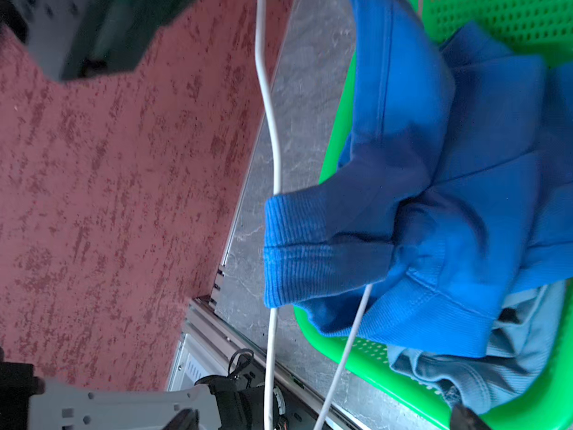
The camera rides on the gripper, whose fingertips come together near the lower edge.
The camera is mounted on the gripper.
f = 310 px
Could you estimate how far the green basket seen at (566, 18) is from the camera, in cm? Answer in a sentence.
The z-distance from the camera to the green basket is 28.6 cm.
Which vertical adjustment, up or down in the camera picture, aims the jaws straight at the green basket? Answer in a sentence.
For the jaws to point directly at the green basket, the camera frame direction is up.
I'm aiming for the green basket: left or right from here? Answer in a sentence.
To reach the green basket, the hand has to go right.
